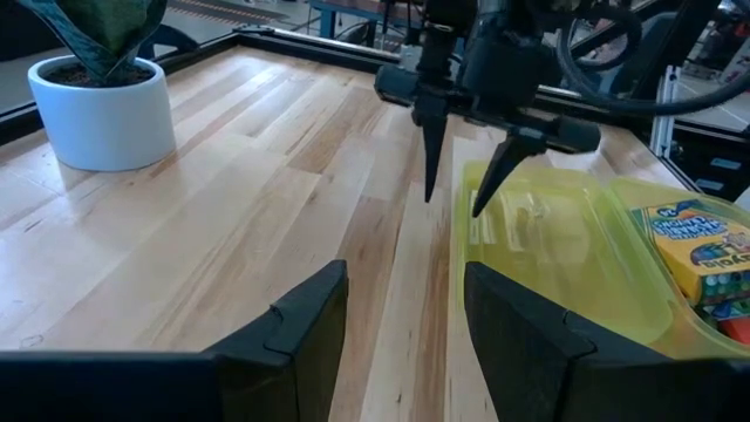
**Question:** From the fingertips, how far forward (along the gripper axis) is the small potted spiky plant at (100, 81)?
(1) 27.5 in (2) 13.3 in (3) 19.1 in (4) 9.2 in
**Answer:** 4

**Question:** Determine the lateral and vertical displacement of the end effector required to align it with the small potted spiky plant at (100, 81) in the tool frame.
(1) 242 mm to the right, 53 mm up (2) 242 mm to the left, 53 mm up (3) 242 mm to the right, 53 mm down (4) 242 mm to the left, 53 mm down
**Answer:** 2

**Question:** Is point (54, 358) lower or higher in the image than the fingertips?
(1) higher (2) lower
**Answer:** 2

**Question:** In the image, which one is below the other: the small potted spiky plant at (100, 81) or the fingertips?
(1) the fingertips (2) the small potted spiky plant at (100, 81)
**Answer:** 1

